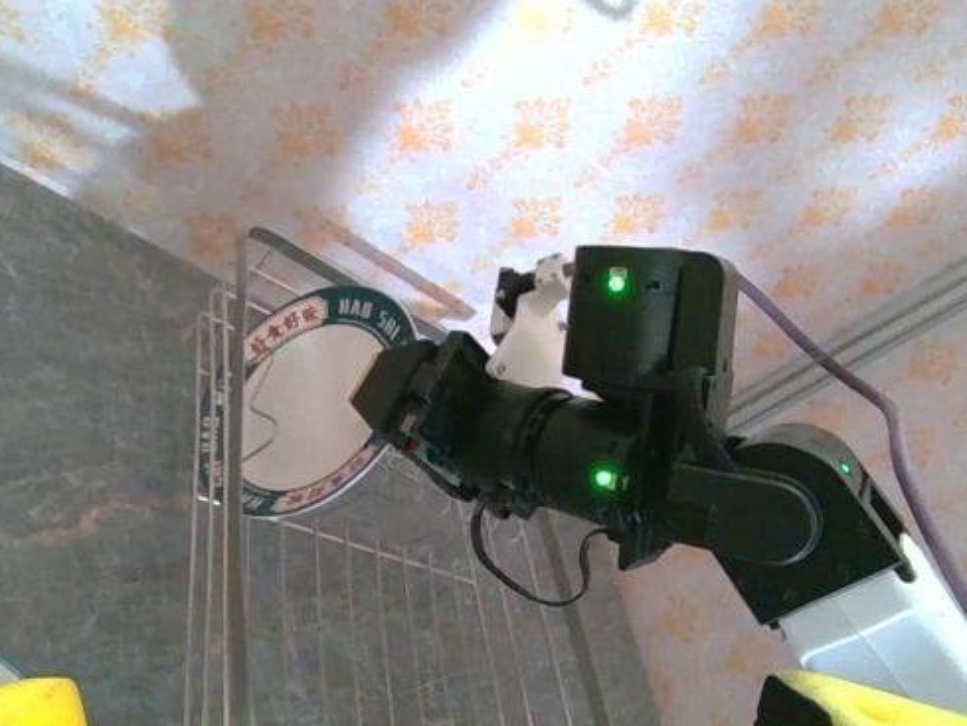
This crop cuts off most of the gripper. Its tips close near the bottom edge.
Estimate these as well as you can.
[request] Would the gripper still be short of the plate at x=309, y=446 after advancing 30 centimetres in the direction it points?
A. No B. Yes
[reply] B. Yes
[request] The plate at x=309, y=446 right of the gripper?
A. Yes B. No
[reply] B. No
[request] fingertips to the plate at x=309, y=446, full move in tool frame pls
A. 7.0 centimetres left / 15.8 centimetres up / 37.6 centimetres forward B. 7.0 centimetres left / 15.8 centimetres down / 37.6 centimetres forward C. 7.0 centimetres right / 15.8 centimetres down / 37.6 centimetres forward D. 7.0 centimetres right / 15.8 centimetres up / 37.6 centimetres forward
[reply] B. 7.0 centimetres left / 15.8 centimetres down / 37.6 centimetres forward
